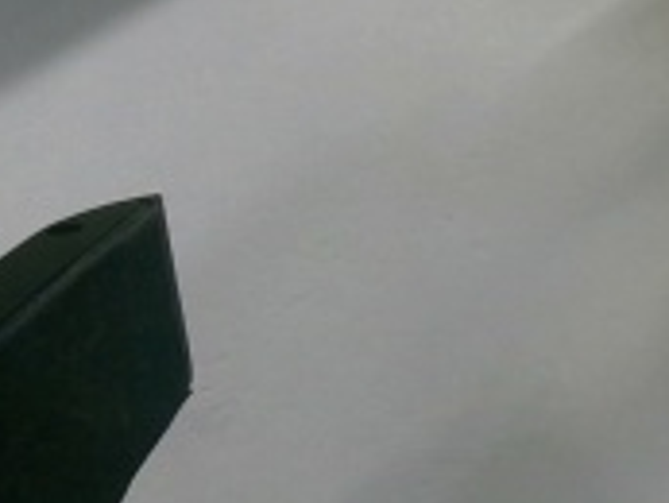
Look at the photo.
How far away from the viewer does point [249, 272] sit?
Options: 707 millimeters | 166 millimeters | 1460 millimeters | 343 millimeters
166 millimeters
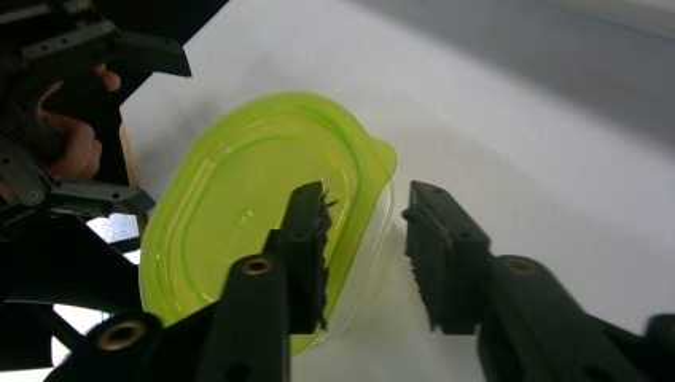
How far away from the viewer does point [124, 280] sit?
Options: 408 millimeters | 601 millimeters | 886 millimeters
408 millimeters
